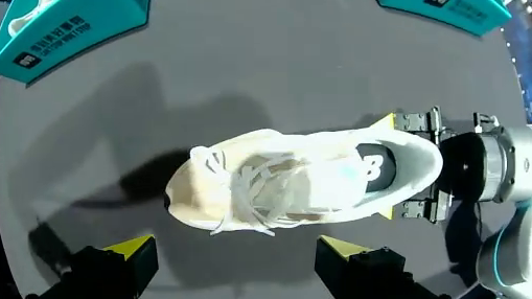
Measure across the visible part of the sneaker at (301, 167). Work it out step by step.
Real size ~ 8.1 cm
Opposite edges: (295, 133), (311, 224)
Size in the image = sqrt((311 - 295)**2 + (224 - 133)**2) = 92 px
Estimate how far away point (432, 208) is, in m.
0.18
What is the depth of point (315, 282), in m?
0.27
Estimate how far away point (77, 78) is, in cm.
29.3
